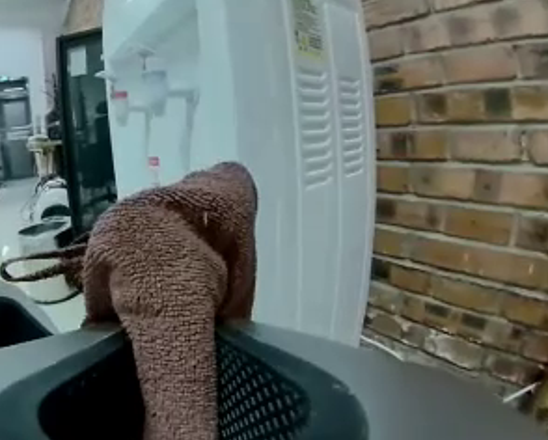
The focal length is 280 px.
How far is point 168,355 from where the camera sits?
8.5cm

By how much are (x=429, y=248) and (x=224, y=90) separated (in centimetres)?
48.2

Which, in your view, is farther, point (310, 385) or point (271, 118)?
point (271, 118)

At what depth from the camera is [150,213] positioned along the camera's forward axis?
0.294 feet

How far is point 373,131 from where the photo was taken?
1.295ft

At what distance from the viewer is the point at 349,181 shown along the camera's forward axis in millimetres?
359

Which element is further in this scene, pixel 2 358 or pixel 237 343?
pixel 237 343

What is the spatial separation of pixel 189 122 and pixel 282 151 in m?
0.11

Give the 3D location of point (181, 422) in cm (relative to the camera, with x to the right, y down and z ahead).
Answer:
(-2.7, 7.2, 8.6)

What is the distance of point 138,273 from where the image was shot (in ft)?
0.27

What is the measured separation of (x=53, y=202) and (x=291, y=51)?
1.44m

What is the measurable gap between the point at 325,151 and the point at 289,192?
0.07 metres

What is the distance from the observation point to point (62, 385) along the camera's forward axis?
52 mm

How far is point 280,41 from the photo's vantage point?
0.23 m

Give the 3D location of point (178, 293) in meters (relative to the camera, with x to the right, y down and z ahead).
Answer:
(-0.030, 0.025, 0.088)

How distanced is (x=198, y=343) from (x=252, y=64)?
203mm

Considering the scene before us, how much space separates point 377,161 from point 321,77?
0.31m

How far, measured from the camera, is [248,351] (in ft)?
0.28

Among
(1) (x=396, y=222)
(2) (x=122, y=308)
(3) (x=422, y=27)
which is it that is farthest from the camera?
(1) (x=396, y=222)

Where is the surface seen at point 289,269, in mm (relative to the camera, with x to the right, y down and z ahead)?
(16, 49, 290)

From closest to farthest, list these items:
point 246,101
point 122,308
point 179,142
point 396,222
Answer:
point 122,308 → point 246,101 → point 179,142 → point 396,222

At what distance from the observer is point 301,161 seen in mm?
274

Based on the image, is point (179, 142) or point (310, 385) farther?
point (179, 142)
